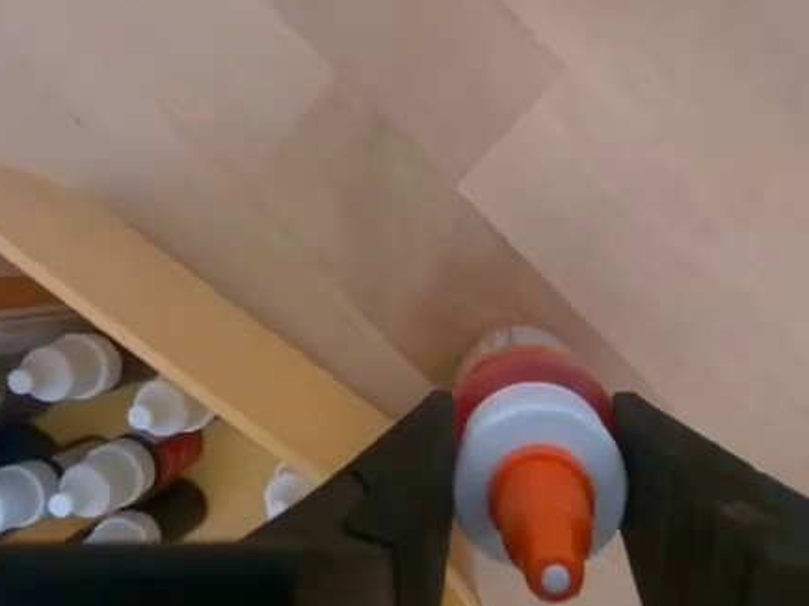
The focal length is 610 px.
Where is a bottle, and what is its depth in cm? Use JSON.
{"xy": [129, 467], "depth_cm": 16.3}
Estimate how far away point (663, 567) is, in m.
0.083
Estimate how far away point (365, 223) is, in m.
0.184
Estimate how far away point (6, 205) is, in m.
0.128
